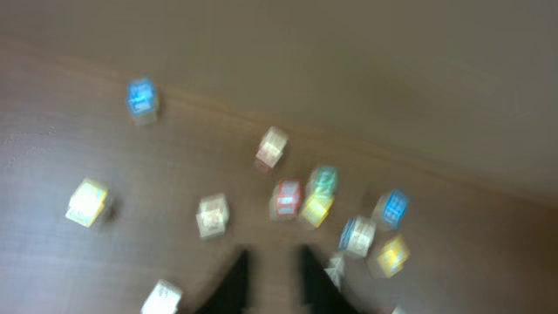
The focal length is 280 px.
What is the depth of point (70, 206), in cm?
33.5
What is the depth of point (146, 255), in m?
0.336
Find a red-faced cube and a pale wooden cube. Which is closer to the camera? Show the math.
Red-faced cube: at (285, 199), depth ≈ 38.5 cm
Pale wooden cube: at (163, 299), depth ≈ 29.9 cm
Compare the depths: 29.9 < 38.5
Closer: pale wooden cube
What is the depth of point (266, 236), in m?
0.379
